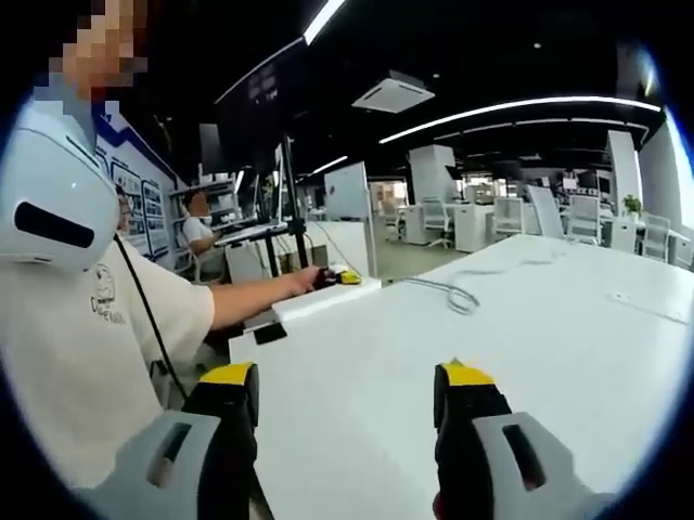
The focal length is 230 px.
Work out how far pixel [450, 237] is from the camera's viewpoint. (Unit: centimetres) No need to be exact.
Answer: Its depth is about 373 centimetres.
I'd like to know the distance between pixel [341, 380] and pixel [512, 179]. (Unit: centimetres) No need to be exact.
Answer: Approximately 450 centimetres.
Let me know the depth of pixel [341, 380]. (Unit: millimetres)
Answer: 227 millimetres.
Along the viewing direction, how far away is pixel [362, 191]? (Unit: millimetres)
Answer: About 2279 millimetres.
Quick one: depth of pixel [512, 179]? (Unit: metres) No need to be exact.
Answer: The camera is 3.12 metres from pixel [512, 179].
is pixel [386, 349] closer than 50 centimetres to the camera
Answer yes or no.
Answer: Yes
